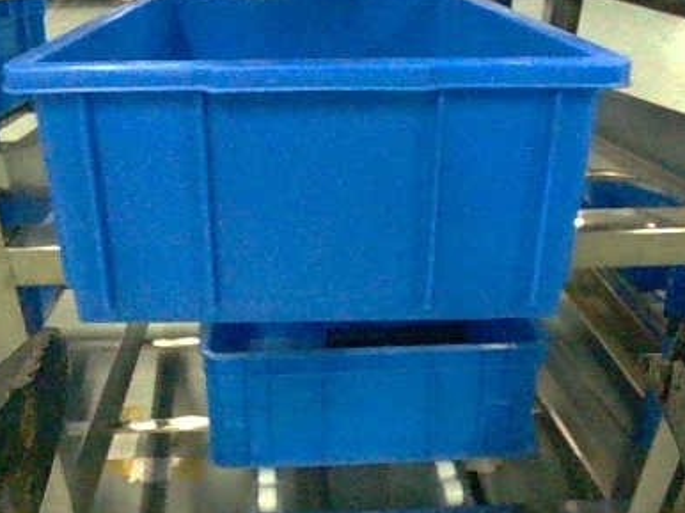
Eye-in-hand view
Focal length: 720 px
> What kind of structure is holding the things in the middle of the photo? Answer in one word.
Rack
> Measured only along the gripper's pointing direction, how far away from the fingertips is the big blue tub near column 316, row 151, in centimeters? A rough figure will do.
29 cm
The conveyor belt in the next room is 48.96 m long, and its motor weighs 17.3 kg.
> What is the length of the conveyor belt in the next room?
48.96 m
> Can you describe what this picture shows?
A large blue plastic bin sits above a smaller-looking blue bin on a metal rack, with more metal framework around them.
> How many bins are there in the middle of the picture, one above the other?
Two bins
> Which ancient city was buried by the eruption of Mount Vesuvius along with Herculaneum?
Pompeii was buried along with Herculaneum when Mount Vesuvius erupted in AD 79.
